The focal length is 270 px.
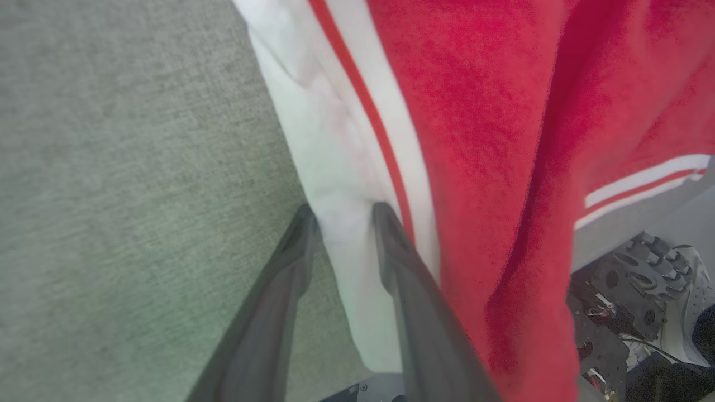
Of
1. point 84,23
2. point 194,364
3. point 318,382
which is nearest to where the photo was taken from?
point 84,23

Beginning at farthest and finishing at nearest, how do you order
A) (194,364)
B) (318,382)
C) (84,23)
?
1. (318,382)
2. (194,364)
3. (84,23)

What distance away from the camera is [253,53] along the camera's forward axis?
7.8cm

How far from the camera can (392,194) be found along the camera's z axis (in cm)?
10.1

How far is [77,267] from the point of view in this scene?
0.077 metres

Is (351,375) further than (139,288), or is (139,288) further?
(351,375)

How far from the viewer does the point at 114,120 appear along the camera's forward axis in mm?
73

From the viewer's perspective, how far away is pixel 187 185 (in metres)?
0.081

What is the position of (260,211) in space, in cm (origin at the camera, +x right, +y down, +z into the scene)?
(-3.0, 0.6, 8.8)

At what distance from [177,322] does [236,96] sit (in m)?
0.076

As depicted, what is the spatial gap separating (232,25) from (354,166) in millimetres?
55

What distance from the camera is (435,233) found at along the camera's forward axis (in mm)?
110

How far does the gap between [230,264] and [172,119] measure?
0.048 meters

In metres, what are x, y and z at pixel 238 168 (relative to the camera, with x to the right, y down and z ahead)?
(-0.035, -0.008, 0.083)

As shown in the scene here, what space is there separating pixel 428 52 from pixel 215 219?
88 millimetres

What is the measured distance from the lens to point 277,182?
0.087 metres

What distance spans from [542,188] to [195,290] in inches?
5.39

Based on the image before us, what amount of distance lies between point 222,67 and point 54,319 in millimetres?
93

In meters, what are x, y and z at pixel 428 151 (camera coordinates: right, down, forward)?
(0.027, -0.016, 0.101)

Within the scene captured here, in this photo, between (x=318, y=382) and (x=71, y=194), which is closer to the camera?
(x=71, y=194)

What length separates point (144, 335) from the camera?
3.43 inches

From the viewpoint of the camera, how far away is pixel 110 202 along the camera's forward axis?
0.251 ft

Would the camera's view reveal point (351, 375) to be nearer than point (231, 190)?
No
